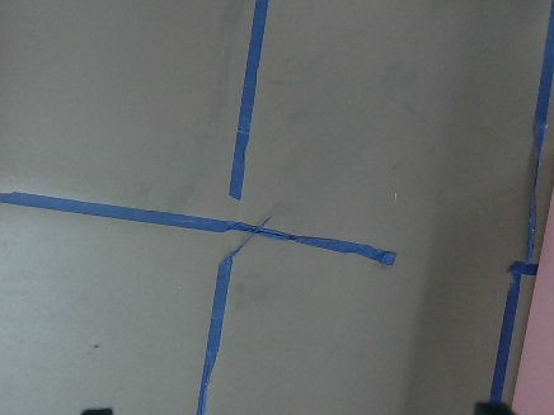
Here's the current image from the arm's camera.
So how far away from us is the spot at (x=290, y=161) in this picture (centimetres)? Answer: About 46.8 centimetres.
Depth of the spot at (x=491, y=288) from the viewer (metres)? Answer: About 0.487 metres.
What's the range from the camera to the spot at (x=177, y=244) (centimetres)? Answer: About 46.2 centimetres.
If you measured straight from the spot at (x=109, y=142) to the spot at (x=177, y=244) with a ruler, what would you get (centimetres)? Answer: About 9.5 centimetres.
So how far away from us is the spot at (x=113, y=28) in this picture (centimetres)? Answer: About 45.2 centimetres.
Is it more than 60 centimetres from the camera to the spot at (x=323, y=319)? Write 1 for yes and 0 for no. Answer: 0
